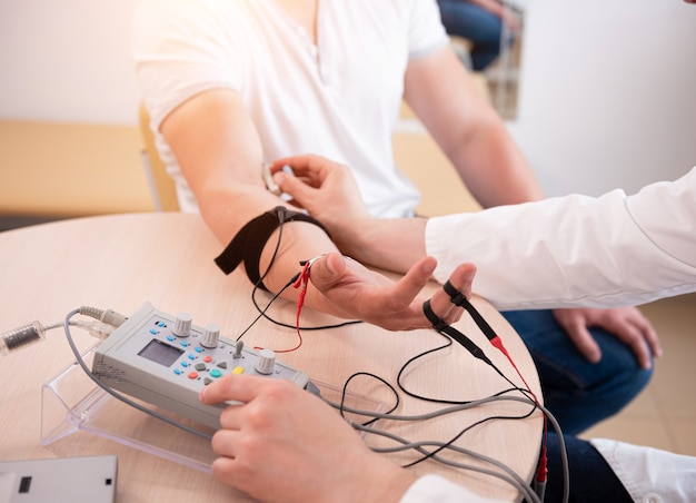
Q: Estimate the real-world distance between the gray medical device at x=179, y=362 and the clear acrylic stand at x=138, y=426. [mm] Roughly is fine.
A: 64
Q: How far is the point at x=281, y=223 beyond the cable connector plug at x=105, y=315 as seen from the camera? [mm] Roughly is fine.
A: 147
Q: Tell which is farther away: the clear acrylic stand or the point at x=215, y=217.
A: point at x=215, y=217
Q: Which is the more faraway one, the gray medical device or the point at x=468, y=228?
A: point at x=468, y=228
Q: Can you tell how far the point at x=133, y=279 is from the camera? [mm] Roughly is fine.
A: 1149
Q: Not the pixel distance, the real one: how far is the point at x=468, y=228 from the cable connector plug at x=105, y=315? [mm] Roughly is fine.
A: 383
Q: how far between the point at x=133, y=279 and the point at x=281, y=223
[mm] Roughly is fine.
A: 170
